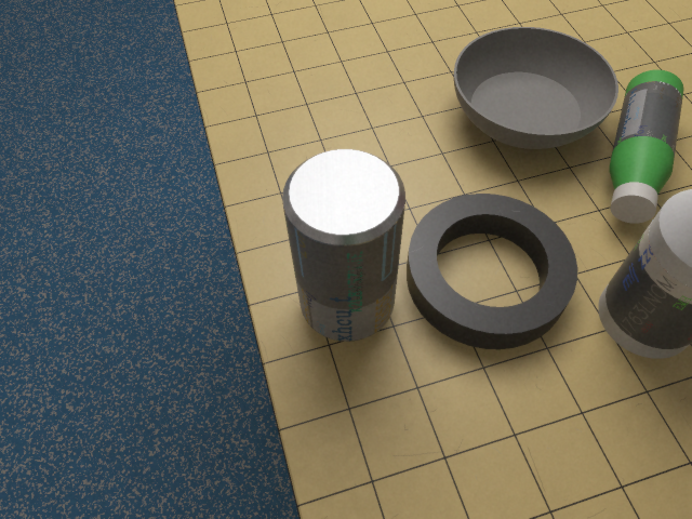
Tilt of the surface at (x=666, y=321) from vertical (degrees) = 0
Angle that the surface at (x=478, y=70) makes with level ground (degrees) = 52
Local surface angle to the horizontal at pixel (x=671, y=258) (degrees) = 89
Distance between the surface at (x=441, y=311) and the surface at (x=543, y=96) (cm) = 24.5
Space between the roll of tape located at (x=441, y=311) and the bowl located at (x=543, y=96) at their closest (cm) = 5.2
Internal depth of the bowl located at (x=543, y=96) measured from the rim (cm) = 3.3
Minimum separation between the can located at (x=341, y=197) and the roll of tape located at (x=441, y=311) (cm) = 1.1
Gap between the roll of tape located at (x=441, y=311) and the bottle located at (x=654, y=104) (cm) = 4.9
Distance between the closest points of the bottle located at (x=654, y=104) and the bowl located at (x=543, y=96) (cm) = 1.2
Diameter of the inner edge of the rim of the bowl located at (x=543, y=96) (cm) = 12.7
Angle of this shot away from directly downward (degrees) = 33
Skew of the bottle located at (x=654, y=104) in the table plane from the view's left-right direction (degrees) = 68
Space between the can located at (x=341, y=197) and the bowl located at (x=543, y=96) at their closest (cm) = 14.1
